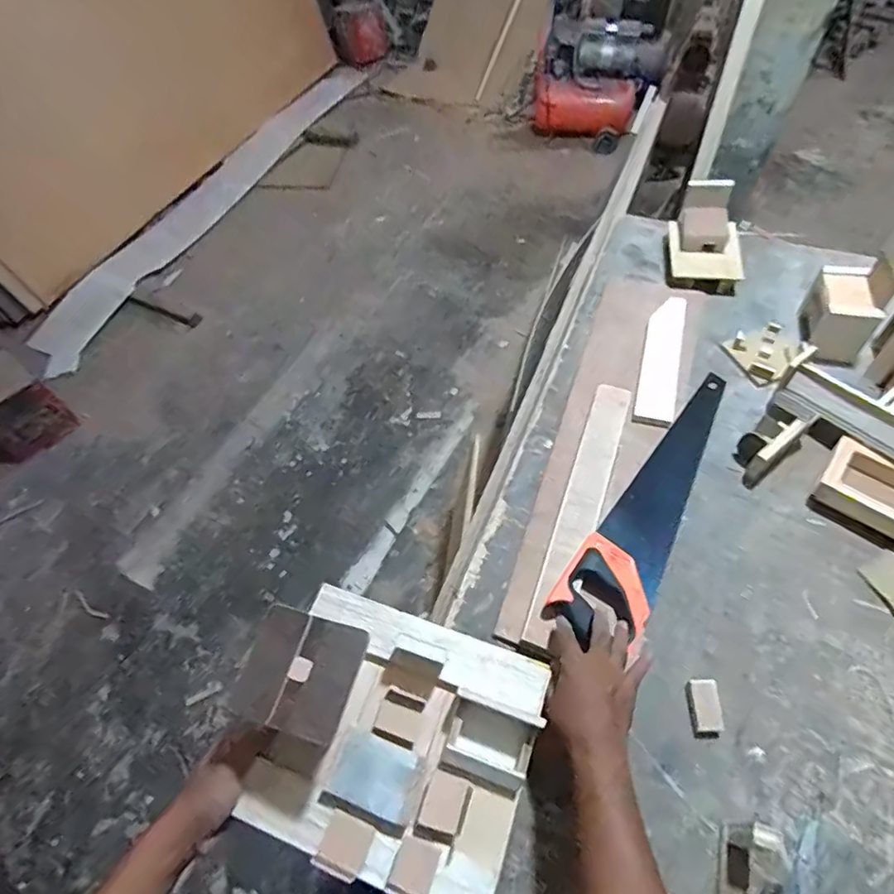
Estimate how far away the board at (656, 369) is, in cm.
91.8
